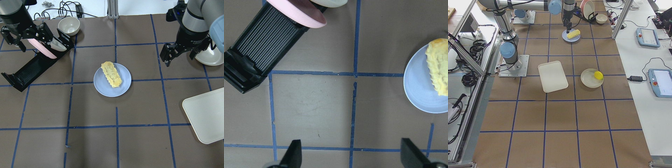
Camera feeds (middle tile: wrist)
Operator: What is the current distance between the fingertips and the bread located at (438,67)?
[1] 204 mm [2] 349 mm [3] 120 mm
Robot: 2
